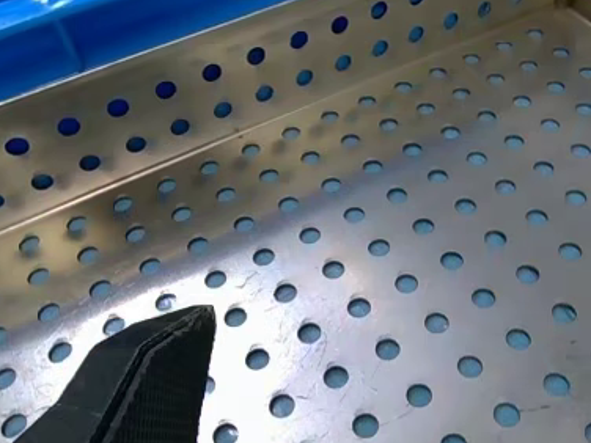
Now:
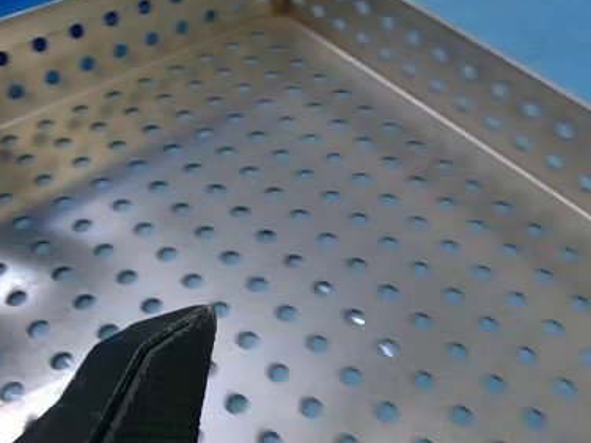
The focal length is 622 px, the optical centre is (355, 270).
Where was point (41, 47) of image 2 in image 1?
[299, 43]
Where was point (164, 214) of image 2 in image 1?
[430, 263]
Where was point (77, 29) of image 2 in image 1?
[341, 22]
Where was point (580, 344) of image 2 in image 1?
out of view
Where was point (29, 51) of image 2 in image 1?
[286, 46]
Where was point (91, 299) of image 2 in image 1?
[342, 368]
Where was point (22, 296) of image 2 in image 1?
[262, 351]
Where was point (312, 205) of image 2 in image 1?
out of view
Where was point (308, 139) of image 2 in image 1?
out of view
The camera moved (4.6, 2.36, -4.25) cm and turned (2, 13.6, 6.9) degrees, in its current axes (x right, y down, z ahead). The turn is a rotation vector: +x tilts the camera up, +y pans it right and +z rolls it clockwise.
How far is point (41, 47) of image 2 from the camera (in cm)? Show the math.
In image 1: (299, 43)
Lens distortion: small
Without the rotation = (299, 43) rotated by (-2, -13.6, -6.9) degrees = (118, 73)
Disparity in x = 118 - 41 = 77 px
Pixels from centre = 118 - 355 = -237 px
Depth = (focal length × move right - pixels from centre × move ahead) / disparity = (622 × 4.6 - (-237) × (-4.25)) / 77 = (2861.2 - 1007.25) / 77 = 1853.95 / 77 = 24.1 cm
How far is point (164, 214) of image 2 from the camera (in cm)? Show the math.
In image 1: (430, 263)
Lens distortion: small
Without the rotation = (430, 263) rotated by (-2, -13.6, -6.9) degrees = (282, 285)
Disparity in x = 282 - 164 = 118 px
Pixels from centre = 282 - 355 = -73 px
Depth = (focal length × move right - pixels from centre × move ahead) / disparity = (622 × 4.6 - (-73) × (-4.25)) / 118 = (2861.2 - 310.25) / 118 = 2550.95 / 118 = 21.6 cm
